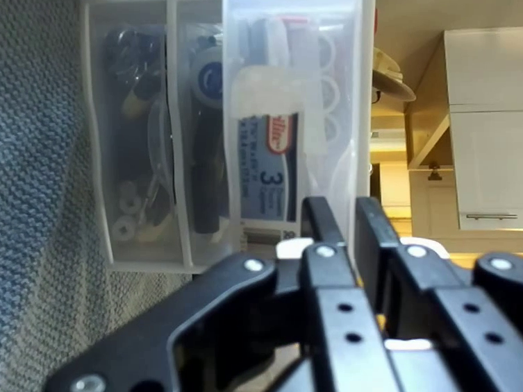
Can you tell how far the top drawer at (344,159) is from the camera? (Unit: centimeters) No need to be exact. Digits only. 17
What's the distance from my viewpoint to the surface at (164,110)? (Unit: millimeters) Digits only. 296
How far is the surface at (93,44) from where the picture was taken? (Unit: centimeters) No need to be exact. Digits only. 29
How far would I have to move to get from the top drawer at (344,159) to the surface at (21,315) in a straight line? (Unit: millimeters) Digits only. 148
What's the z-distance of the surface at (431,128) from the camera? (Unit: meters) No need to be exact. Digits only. 1.94
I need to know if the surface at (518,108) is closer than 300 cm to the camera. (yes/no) yes
